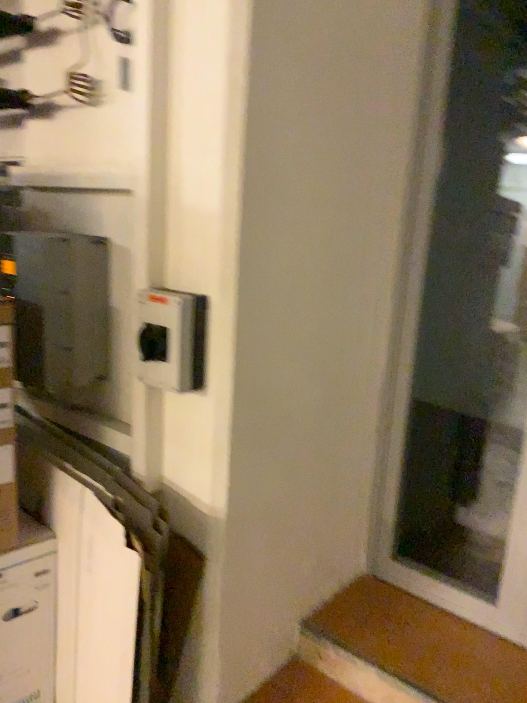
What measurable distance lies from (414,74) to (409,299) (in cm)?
69

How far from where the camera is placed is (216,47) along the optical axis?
1.35 meters

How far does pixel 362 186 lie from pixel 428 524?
1500 mm

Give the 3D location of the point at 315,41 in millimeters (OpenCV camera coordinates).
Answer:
(127, -722, 1395)

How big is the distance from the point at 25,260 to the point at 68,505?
676mm

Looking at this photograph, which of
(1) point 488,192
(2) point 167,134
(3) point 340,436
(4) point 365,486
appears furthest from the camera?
(1) point 488,192

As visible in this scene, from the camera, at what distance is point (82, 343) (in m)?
1.61

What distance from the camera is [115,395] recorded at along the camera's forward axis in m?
1.73

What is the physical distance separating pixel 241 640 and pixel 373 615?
579mm

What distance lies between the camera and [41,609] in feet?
5.03

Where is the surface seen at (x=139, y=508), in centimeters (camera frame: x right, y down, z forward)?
(-31, 41, 147)

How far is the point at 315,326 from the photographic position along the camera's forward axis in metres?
1.63

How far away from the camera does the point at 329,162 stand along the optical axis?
1535 millimetres

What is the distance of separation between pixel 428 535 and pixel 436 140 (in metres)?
1.58

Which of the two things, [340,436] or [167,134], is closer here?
[167,134]

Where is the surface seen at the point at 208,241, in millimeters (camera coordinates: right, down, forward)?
(-133, -251, 1440)

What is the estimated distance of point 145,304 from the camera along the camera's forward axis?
1.61m

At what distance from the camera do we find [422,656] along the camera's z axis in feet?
6.05

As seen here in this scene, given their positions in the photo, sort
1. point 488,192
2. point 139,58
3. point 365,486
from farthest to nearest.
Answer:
point 488,192 → point 365,486 → point 139,58

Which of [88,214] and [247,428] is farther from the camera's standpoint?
[88,214]

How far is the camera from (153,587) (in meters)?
1.34

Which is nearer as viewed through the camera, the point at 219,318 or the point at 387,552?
the point at 219,318

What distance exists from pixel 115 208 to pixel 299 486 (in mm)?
966
